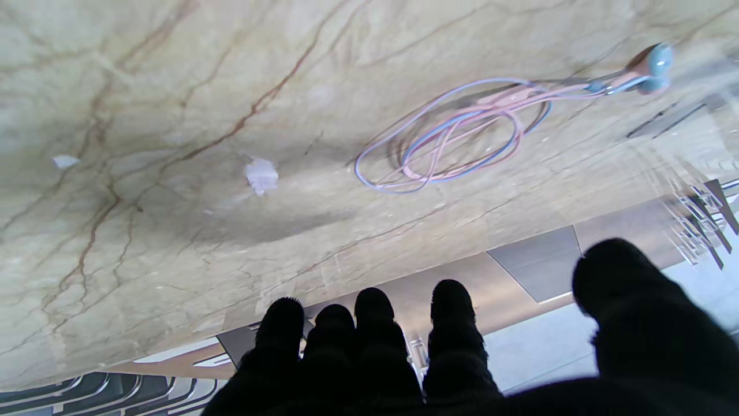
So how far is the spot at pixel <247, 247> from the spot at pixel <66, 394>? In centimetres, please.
51.2 centimetres
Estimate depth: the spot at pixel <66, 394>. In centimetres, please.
47.5 centimetres
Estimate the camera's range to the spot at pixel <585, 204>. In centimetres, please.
45.9 centimetres
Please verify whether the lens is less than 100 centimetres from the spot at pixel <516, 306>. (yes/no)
Yes
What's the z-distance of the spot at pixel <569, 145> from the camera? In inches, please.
10.0 inches
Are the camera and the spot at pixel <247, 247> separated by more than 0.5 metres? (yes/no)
No
